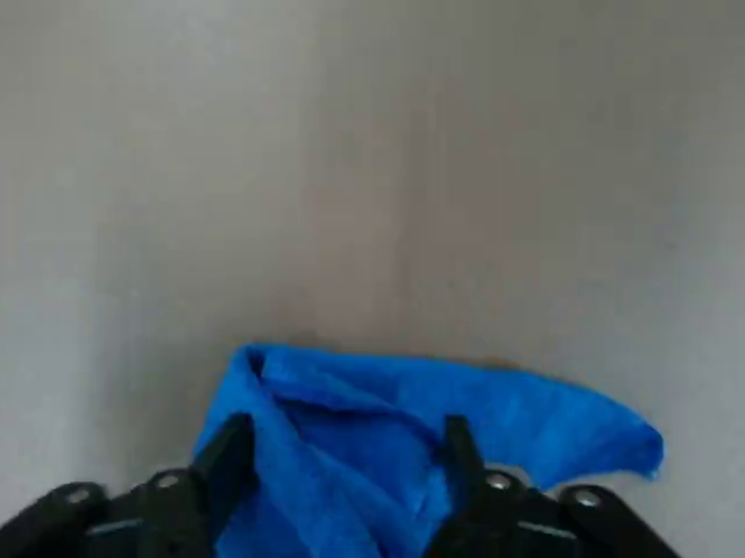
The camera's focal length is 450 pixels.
**Question:** How far would my fingertips travel in a straight line to get to the rag @ column 384, row 448? (Unit: millimeters)
**Answer:** Around 13 mm.

